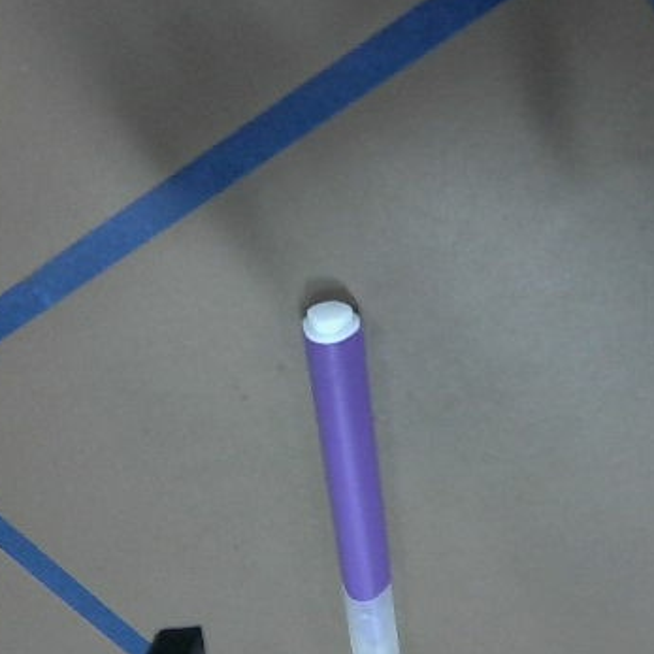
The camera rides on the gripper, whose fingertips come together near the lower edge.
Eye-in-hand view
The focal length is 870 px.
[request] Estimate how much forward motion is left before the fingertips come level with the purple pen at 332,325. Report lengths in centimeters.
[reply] 6.8
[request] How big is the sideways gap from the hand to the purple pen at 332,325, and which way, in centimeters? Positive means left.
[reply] 3.0
